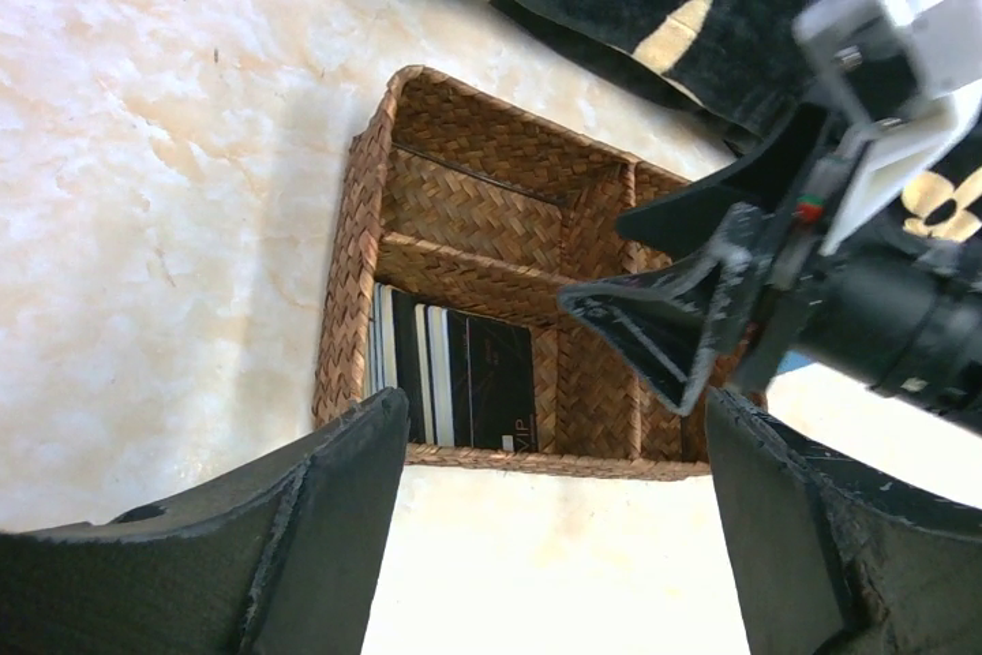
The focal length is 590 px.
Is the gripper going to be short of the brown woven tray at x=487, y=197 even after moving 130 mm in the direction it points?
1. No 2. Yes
2.
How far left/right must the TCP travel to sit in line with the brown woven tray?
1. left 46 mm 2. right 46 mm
1.
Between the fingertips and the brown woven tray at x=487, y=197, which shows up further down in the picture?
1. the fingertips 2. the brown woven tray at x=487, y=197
1.
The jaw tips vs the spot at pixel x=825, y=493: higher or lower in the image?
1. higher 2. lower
1.
